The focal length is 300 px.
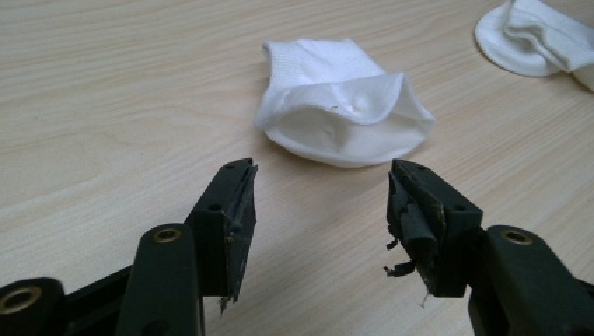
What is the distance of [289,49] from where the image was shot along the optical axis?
16.8 centimetres

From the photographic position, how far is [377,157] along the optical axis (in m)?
0.163

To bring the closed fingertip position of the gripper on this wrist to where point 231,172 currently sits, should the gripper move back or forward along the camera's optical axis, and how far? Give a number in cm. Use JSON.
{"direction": "back", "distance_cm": 2.3}

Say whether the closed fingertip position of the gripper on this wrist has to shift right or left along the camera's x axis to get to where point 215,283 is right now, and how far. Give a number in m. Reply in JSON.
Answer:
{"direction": "left", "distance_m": 0.030}

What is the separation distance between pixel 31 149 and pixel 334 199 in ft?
0.461

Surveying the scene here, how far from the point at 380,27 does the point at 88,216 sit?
0.230 meters

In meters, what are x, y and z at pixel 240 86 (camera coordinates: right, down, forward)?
(-0.032, -0.048, 0.178)

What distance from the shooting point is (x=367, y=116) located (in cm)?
13.1

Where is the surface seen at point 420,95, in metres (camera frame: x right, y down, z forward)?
(0.084, -0.048, 0.202)

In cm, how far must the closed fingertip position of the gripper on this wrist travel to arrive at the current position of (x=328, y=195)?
3.7

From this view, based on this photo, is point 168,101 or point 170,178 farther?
point 168,101

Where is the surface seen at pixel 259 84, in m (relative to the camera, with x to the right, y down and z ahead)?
(-0.021, -0.049, 0.181)

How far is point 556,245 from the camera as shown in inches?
6.14

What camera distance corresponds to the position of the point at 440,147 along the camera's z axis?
179 mm

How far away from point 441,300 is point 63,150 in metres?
0.182

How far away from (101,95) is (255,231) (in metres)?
0.109

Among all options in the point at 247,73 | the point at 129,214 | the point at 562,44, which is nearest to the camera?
the point at 129,214

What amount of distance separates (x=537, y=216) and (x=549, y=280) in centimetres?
14.0

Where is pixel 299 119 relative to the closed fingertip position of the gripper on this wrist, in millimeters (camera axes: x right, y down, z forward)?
(-9, -29, 29)

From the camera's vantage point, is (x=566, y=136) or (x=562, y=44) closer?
(x=566, y=136)

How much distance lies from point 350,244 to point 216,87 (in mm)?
113

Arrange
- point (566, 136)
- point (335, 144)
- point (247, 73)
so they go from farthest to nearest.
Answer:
point (566, 136) > point (247, 73) > point (335, 144)

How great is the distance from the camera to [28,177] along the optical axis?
0.129 meters

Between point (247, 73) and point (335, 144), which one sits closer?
point (335, 144)

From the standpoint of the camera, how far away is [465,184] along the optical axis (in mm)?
168

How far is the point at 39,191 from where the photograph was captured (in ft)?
0.414

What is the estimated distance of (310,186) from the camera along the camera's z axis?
0.491ft
